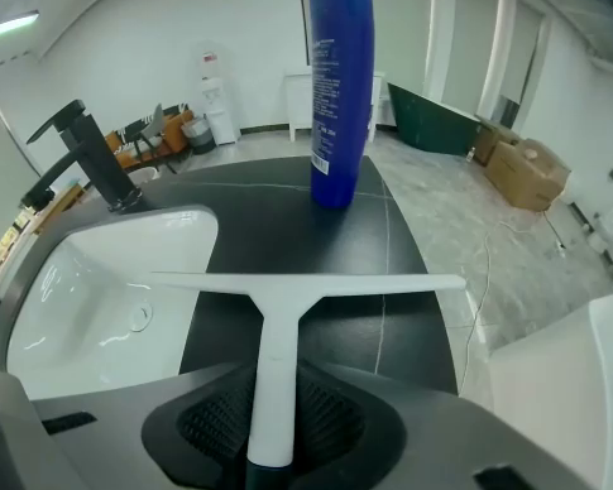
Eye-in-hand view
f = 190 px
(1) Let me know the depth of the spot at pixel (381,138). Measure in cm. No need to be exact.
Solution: ~215 cm
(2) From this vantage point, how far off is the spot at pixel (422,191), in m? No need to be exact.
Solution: ~1.43 m
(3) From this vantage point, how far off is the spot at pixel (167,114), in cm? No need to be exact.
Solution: ~203 cm
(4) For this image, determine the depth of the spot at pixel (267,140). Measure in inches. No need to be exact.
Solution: ~86 in
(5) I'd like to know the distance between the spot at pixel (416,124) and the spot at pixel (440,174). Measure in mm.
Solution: ~807 mm
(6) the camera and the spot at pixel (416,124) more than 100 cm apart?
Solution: yes
